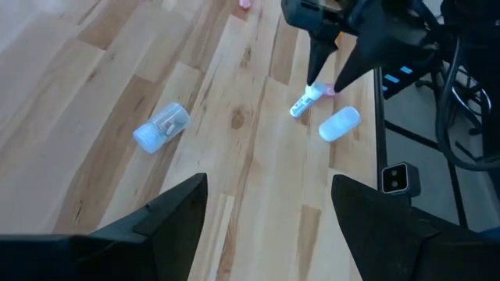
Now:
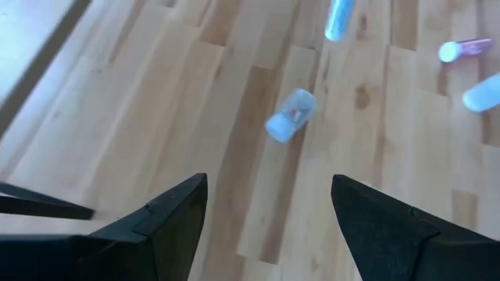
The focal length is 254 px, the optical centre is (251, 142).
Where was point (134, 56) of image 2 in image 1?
out of view
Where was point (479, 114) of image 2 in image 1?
[329, 143]
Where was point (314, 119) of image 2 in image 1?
[188, 133]
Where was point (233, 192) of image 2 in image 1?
[87, 201]
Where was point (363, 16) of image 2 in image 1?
[249, 50]
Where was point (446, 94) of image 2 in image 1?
[307, 123]
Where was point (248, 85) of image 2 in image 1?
[125, 93]
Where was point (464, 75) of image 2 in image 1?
[322, 110]
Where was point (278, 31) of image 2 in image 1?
[167, 46]
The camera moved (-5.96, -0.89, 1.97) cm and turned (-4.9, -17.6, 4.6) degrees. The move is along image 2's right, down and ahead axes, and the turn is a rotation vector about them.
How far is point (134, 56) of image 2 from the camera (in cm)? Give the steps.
Same point in image 1: out of view, so can't triangulate
Depth ≈ 33.9 cm
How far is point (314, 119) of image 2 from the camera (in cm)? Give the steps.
Same point in image 1: (188, 133)
Lens distortion: small
With the camera's turn undone = (188, 133) rotated by (4.9, 17.6, -4.6) degrees = (266, 113)
Parallax in x = 266 − 314 = -48 px
Pixels from centre = 266 − 251 = 15 px
Depth = (focal length × move right − pixels from centre × move ahead) ÷ parallax = (254 × (-5.96) − 15 × 1.97) ÷ (-48) = (-1513.84 − 29.55) ÷ (-48) = -1543.39 ÷ (-48) = 32.2 cm
